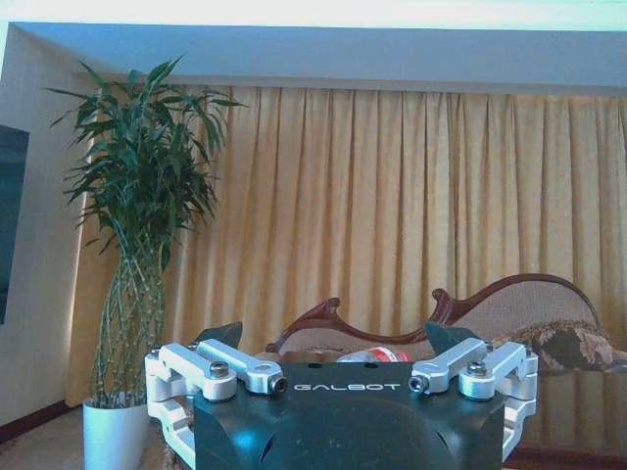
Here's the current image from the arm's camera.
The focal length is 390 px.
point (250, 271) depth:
261 cm.
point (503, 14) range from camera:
187 cm.
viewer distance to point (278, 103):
273 cm.
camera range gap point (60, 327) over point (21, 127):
34 cm.
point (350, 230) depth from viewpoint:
261 cm.
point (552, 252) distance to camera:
254 cm.
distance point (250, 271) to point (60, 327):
130 cm.
